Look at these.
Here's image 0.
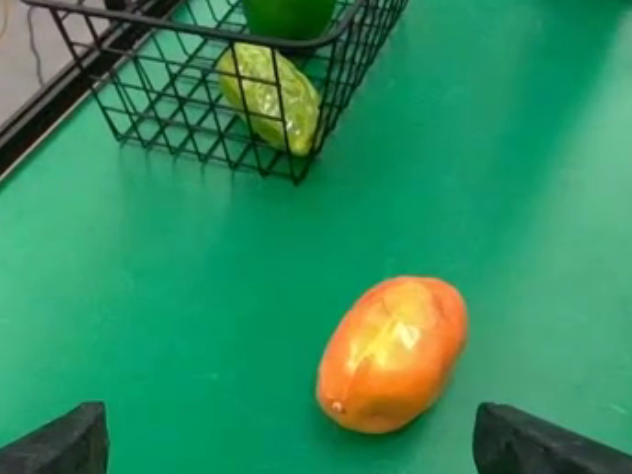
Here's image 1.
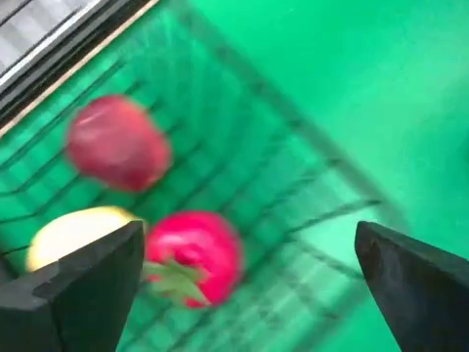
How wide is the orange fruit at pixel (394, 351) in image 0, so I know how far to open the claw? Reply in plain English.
The orange fruit at pixel (394, 351) in image 0: about 5.9 centimetres.

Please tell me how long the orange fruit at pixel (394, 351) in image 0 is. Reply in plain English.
8.4 centimetres or so.

